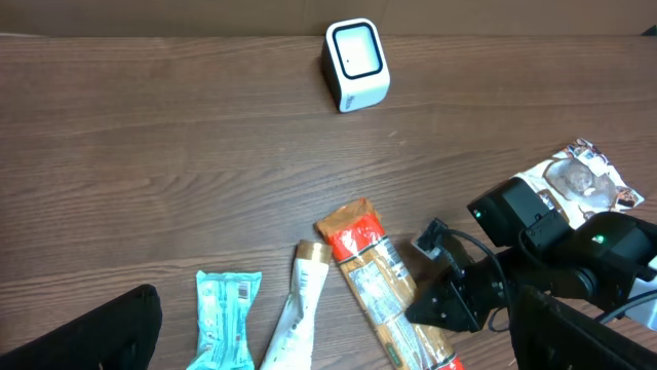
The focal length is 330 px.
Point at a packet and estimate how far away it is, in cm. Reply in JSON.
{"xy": [379, 293], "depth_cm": 46.8}
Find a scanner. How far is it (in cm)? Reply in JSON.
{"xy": [357, 63], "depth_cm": 53.1}
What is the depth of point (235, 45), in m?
0.586
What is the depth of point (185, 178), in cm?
50.0
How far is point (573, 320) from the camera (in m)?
0.071
